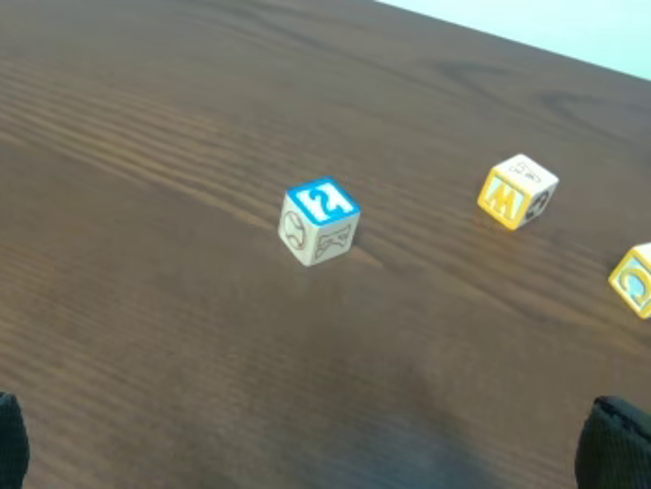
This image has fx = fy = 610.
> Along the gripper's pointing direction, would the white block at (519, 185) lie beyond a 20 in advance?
Nope
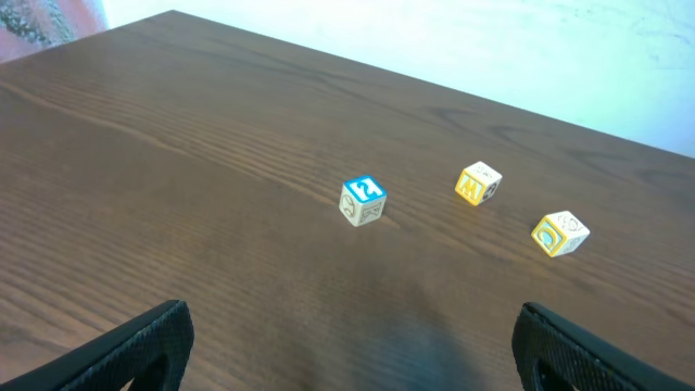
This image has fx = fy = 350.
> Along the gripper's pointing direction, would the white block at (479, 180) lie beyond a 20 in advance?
Nope
